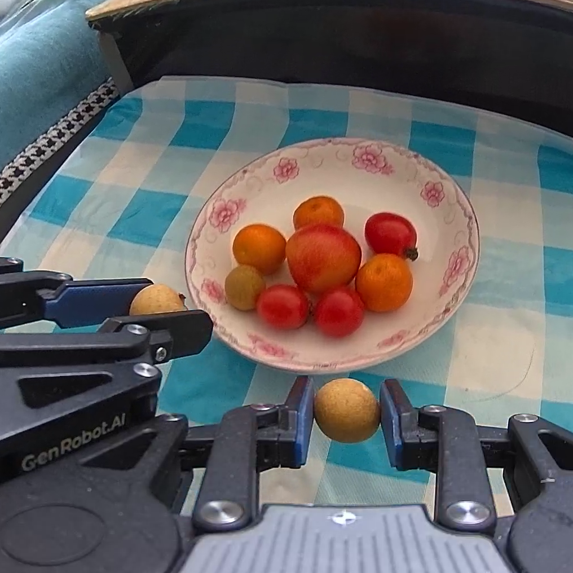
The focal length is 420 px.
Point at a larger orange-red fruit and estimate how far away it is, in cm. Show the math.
Location: (322, 253)
Edge pixels: (289, 268), (358, 244)
Size in the image = sqrt((358 - 289)^2 + (268 - 244)^2) = 73 px
Real size ≈ 4.2 cm
Depth = focal length * real size / size in the image = 420 * 4.2 / 73 = 24.2 cm
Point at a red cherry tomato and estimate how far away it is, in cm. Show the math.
Location: (388, 233)
Edge pixels: (365, 229), (416, 239)
Size in the image = sqrt((416 - 365)^2 + (239 - 229)^2) = 52 px
Real size ≈ 3.3 cm
Depth = focal length * real size / size in the image = 420 * 3.3 / 52 = 26.7 cm
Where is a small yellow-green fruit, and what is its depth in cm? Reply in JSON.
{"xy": [156, 299], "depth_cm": 16.1}
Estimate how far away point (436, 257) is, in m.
0.262
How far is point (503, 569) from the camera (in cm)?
4.4
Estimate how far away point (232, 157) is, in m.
0.350
